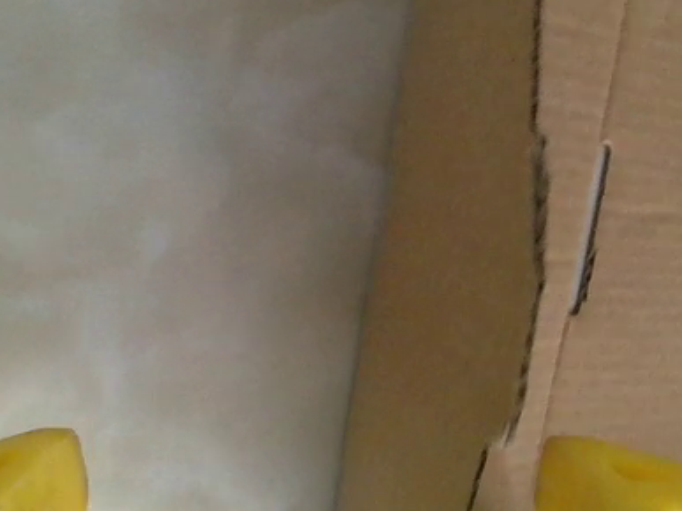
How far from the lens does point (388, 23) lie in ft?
0.41

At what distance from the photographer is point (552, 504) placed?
0.307 ft

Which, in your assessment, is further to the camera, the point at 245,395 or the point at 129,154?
the point at 245,395

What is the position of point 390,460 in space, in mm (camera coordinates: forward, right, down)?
(127, 9, 37)

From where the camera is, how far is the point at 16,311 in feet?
0.34

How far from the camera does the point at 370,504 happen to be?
0.13m

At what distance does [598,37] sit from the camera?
0.15m

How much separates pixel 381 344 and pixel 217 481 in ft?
0.13

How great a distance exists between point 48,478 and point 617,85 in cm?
13.6

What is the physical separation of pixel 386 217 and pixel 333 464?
0.168 feet

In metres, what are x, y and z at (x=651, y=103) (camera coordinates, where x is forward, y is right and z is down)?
(0.160, 0.071, -0.035)

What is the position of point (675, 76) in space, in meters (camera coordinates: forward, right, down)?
(0.162, 0.078, -0.042)

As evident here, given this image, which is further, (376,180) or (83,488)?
(376,180)

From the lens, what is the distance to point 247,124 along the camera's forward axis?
0.379ft

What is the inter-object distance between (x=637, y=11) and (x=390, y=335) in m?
0.09

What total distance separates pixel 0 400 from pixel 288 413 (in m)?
0.05

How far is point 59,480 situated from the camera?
8.6 centimetres

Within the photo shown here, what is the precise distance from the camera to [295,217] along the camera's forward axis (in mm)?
124

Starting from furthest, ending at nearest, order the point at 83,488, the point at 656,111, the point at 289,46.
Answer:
the point at 656,111, the point at 289,46, the point at 83,488

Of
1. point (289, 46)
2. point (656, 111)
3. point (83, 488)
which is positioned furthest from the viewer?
point (656, 111)

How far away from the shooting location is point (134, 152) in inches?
4.24

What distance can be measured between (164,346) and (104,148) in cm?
3.5

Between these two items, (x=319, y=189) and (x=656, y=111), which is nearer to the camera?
(x=319, y=189)
